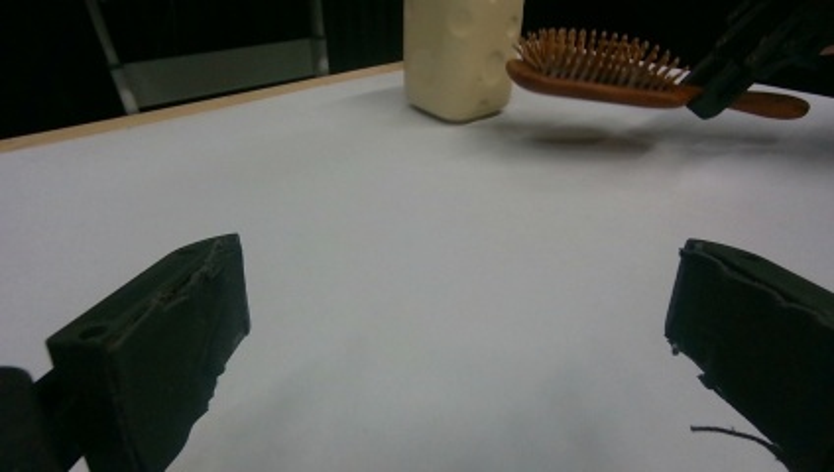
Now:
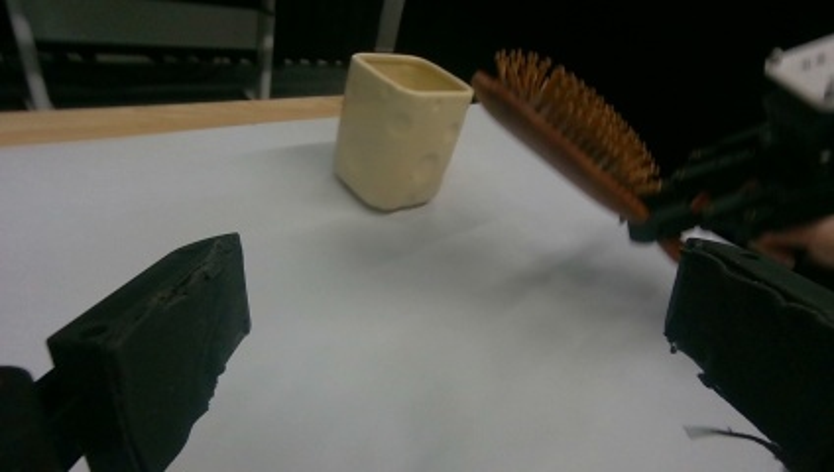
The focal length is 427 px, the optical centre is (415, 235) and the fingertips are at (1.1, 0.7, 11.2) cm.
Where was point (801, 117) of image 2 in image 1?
out of view
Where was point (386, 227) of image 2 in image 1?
[461, 140]
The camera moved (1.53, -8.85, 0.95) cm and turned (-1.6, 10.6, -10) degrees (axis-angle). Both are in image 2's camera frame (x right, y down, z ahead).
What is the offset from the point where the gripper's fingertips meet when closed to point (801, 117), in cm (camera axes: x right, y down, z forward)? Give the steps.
Same point in image 1: out of view, so can't triangulate
Depth by eye ≈ 25.0 cm
Right of the camera ≈ 22.9 cm
Down from the camera ≈ -7.0 cm
From the fingertips = (right, down, depth) - fingertips = (22.9, -7.0, 25.0) - (1.1, 0.7, 11.2) = (21.8, -7.7, 13.8) cm
Between the fingers? no
